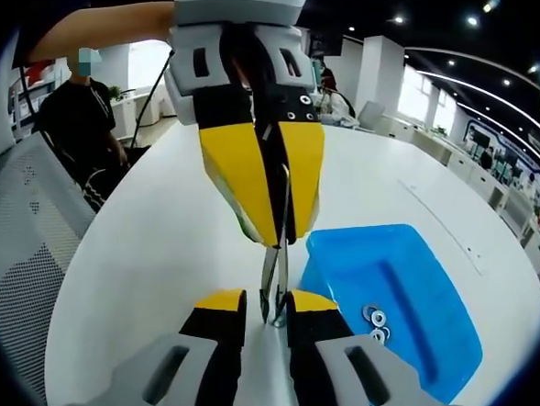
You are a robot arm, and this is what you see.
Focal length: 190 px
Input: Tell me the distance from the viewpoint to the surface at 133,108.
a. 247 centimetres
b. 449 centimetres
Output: a. 247 centimetres
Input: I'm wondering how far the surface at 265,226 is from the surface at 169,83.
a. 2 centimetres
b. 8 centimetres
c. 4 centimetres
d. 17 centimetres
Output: b. 8 centimetres
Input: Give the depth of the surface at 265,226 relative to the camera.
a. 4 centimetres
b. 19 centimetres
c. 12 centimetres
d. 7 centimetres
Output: d. 7 centimetres
